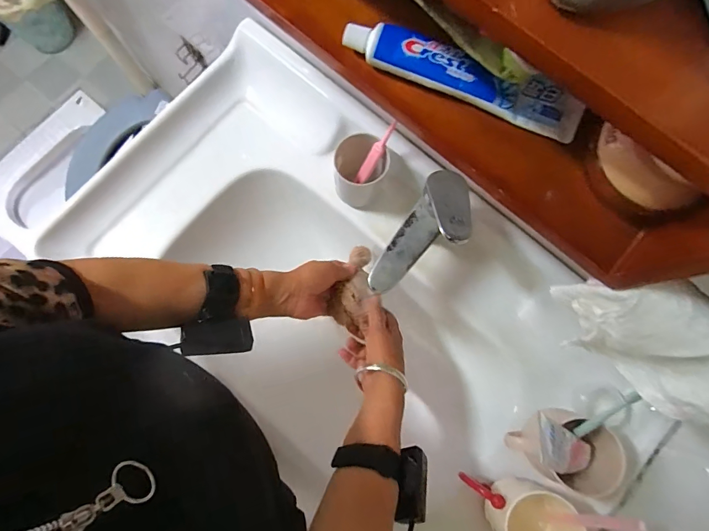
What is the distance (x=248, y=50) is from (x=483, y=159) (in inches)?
18.05

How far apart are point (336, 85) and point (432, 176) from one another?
22.1cm

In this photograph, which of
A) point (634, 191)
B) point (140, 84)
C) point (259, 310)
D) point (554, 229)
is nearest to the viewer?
point (634, 191)

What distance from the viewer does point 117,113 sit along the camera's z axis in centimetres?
149.7

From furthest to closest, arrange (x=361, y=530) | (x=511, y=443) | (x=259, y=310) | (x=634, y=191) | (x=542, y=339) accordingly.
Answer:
1. (x=542, y=339)
2. (x=511, y=443)
3. (x=259, y=310)
4. (x=361, y=530)
5. (x=634, y=191)

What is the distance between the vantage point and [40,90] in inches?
58.22

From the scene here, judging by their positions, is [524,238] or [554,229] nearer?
[554,229]

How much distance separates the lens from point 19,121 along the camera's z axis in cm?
147.4

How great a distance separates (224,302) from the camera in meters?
0.41

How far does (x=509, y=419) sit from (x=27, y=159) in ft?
6.14

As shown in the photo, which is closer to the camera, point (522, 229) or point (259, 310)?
point (259, 310)

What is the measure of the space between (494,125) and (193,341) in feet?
1.10

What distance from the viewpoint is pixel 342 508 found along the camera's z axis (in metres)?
0.36

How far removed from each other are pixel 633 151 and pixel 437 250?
0.34 metres

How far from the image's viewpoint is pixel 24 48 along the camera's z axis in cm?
146.0

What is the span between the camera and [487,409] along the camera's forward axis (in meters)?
0.61

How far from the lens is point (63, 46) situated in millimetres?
1454

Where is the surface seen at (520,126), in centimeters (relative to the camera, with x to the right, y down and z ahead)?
(12.1, -10.2, 30.0)

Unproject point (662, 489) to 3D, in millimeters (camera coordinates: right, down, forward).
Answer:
(374, 273, 508)

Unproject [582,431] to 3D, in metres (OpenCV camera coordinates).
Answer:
(0.271, 0.199, 0.493)

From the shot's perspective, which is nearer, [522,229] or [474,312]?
[522,229]

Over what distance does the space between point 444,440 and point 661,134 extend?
50.5cm

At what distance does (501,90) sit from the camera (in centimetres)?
29.1
